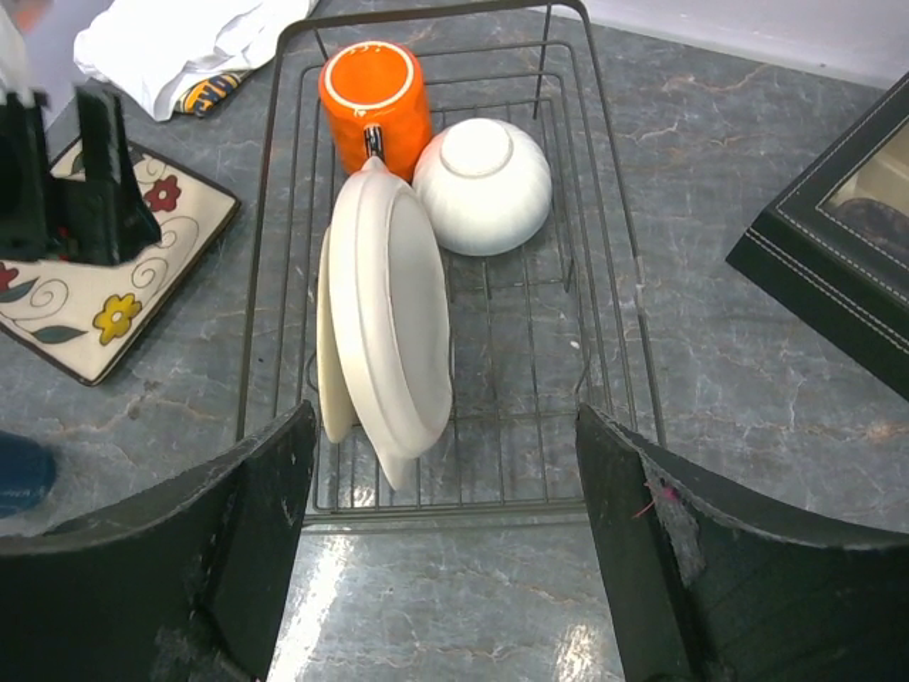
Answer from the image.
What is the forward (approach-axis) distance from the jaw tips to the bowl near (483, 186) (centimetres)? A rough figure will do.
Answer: 28 cm.
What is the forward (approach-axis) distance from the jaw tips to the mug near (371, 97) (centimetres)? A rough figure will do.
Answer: 34 cm.
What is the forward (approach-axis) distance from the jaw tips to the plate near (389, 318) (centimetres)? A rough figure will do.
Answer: 11 cm.
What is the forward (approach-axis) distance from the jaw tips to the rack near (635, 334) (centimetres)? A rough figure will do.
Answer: 22 cm.
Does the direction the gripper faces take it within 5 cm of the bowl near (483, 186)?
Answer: No.
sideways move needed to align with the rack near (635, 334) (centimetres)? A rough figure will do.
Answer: 15 cm to the right.
